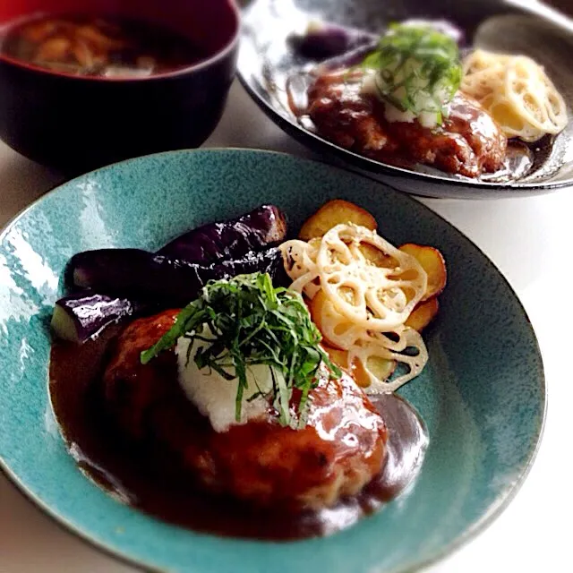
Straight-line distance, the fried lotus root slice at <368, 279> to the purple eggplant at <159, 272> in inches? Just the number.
3.6
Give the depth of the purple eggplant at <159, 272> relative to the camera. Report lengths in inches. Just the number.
18.7
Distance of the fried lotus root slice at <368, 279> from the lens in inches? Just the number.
19.4
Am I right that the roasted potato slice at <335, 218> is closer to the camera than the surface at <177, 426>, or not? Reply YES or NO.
NO
